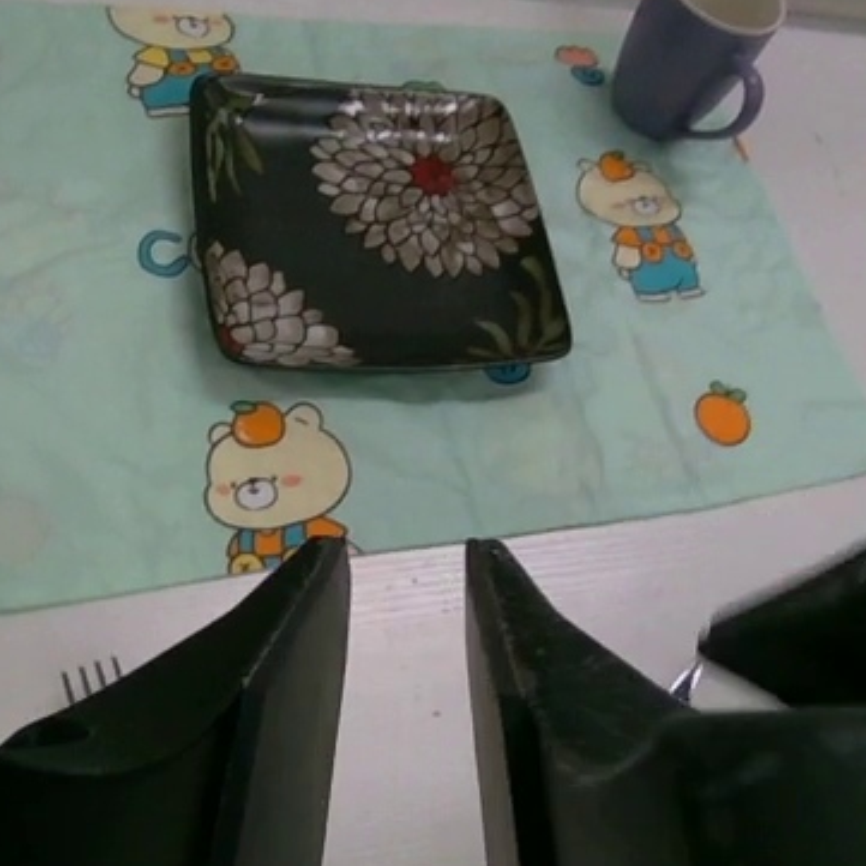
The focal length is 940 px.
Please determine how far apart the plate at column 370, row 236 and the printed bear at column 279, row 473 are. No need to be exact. Approximately 6 inches.
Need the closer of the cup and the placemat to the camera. The placemat.
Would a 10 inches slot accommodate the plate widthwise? Yes.
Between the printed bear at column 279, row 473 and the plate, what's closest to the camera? The printed bear.
